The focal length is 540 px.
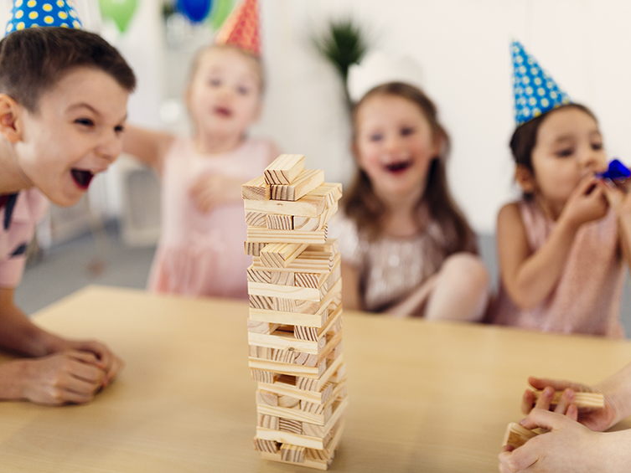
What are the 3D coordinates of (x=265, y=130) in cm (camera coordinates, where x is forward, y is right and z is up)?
(215, -20, 42)

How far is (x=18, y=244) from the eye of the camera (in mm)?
987

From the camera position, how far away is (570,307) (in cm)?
116

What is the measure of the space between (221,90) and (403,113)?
56 centimetres

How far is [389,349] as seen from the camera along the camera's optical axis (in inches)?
40.1

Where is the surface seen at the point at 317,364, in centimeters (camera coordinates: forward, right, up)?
(66, 0, -16)

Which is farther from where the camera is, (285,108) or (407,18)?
(285,108)

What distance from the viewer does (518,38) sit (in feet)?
4.17

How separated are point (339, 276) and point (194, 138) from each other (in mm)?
1072

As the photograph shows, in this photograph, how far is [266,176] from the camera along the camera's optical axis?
63 cm

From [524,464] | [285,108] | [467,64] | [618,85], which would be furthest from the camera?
[285,108]

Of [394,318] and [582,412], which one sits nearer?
[582,412]

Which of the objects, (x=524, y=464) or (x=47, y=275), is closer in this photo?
(x=524, y=464)

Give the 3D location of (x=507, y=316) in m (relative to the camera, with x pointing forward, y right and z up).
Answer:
(1.24, 0.44, -0.18)

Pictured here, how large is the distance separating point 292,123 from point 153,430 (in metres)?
1.42

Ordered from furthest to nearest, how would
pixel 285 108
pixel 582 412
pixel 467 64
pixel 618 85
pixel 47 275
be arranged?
pixel 47 275 > pixel 285 108 > pixel 467 64 > pixel 618 85 > pixel 582 412

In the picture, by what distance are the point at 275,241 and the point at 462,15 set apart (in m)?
1.03

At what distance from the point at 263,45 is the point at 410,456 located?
1.57m

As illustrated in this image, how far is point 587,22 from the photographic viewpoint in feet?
3.93

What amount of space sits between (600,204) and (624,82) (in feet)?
0.92

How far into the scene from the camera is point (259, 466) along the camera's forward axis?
71 centimetres

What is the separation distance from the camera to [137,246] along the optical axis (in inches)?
120

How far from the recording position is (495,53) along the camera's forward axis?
1.30 meters
